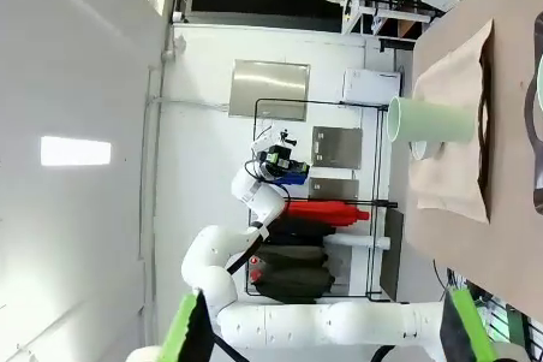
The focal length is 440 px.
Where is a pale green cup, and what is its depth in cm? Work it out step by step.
Pixel: (416, 120)
Edge pixels: (430, 141), (431, 103)
Size in pixels = sqrt((431 - 430)^2 + (141 - 103)^2) = 38 px
Real size: about 7.1 cm
Distance = focal length * real size / size in pixels = 440 * 7.1 / 38 = 82.2 cm
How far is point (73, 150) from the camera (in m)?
2.472
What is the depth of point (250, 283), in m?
4.197
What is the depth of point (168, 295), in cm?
419.1
